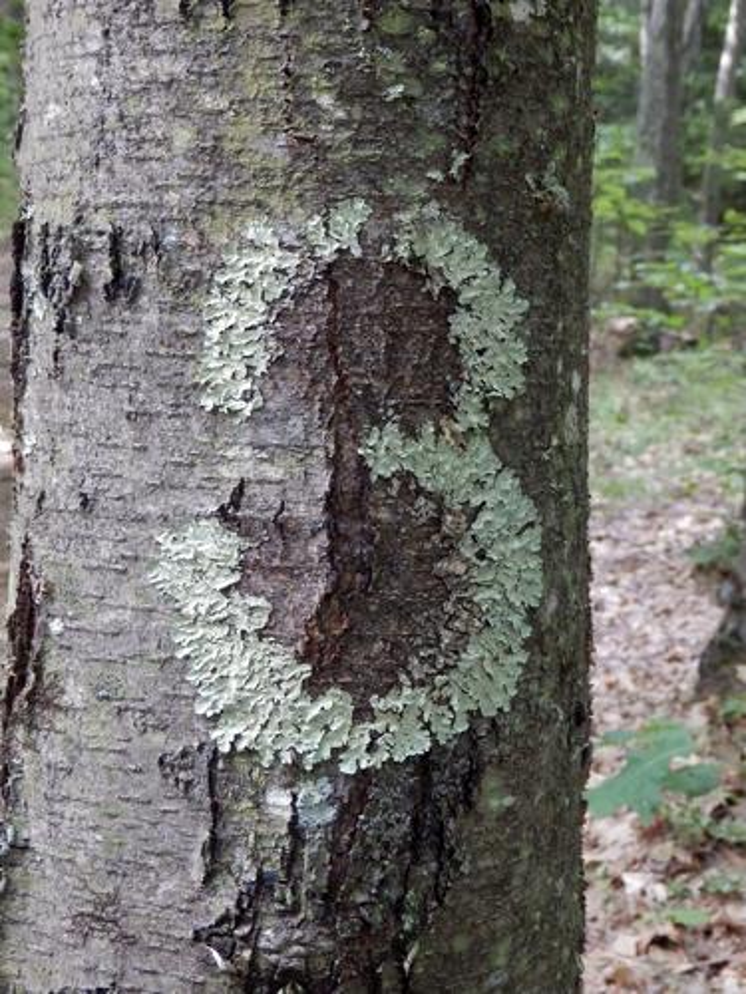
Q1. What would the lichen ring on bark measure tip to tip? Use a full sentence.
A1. The true length of the lichen ring on bark, not its pixel size, is 21.0 cm.

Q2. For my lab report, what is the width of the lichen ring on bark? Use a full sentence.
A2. Side to side, the width of the lichen ring on bark is about 14.3 cm.

